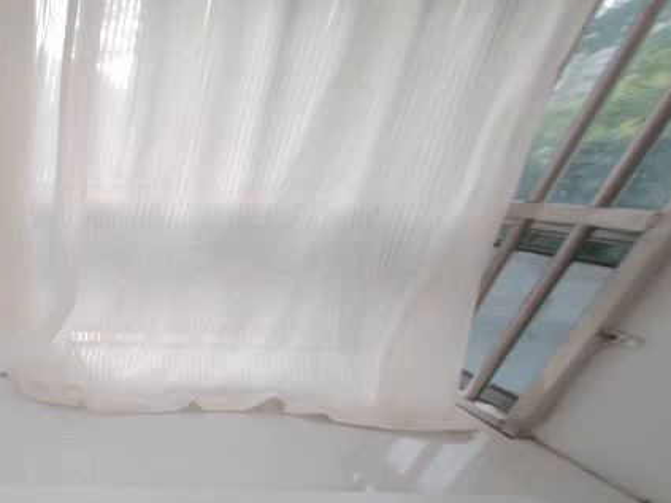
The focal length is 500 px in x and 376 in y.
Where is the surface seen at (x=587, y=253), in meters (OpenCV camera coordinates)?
(0.318, 0.025, 1.037)

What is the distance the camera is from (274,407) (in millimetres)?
907

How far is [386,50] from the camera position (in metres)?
1.04

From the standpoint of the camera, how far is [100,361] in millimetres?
842

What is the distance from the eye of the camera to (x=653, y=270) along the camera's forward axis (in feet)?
3.14

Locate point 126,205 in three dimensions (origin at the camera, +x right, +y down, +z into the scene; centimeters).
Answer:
(-31.1, -12.6, 86.5)

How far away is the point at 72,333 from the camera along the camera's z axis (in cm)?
90.8

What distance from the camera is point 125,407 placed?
75.6 centimetres

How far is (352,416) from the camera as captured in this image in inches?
39.14

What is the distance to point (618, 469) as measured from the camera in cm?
93.2

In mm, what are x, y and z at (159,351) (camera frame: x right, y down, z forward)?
(-274, 227, 930)

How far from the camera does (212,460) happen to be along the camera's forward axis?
1128mm
